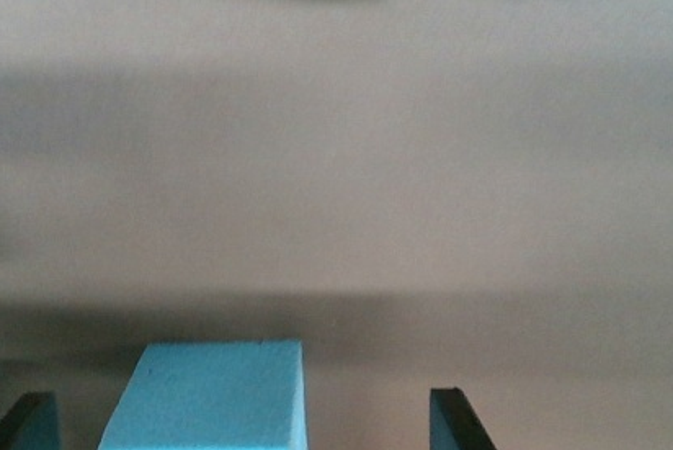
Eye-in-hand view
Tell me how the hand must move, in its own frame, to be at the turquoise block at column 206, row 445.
1.2 cm to the left, 2.0 cm down and 1.3 cm forward.
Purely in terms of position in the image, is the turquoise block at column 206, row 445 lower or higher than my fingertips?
Lower.
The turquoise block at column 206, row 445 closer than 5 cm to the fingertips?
Yes.
